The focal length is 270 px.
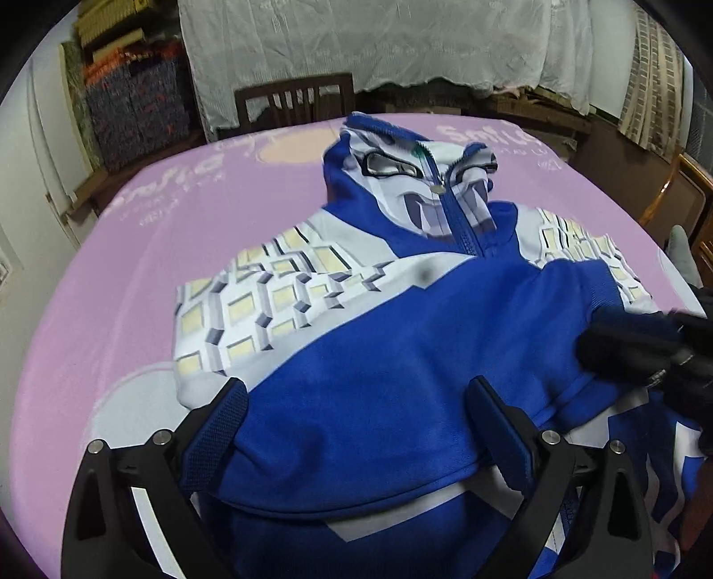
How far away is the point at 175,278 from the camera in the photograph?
190 mm

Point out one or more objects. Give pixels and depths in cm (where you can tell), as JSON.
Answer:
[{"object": "dark wooden chair", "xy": [293, 103], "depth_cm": 68.9}, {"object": "white draped cloth", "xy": [401, 48]}, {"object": "pink tablecloth", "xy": [133, 276], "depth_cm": 19.5}]

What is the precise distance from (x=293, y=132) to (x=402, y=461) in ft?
1.613

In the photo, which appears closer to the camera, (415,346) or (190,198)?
(415,346)

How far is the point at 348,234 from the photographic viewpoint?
0.181m

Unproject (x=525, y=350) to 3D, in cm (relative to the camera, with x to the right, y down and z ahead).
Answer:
(8.0, 2.2, 11.2)

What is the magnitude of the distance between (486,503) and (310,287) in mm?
143

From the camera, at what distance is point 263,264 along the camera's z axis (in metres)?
0.165

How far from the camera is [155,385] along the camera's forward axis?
0.417 ft

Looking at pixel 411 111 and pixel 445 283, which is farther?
pixel 411 111

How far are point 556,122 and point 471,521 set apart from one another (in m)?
1.519

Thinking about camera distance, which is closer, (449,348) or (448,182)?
(449,348)

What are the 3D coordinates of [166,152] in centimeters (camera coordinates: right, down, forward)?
(-80.1, -63.7, 81.5)

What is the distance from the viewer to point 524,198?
0.267 metres

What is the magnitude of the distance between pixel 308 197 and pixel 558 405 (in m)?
0.264

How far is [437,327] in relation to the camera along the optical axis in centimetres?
12.2

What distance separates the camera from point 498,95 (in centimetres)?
78.8

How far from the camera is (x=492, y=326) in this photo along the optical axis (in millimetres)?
122
